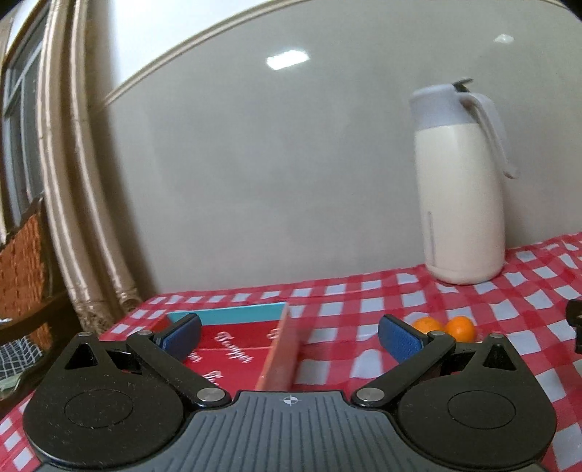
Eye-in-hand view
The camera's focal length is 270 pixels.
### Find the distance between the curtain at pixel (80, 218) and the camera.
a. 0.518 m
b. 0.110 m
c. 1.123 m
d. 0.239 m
a.

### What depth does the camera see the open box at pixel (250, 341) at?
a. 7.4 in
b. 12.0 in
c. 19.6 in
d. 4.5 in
b.

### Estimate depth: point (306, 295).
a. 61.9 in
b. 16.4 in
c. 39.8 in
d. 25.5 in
b.

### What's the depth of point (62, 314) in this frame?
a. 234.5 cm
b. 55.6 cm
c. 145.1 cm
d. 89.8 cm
b.

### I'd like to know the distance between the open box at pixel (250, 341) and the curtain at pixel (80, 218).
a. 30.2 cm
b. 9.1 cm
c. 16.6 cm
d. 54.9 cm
d.

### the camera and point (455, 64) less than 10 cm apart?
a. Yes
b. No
b.

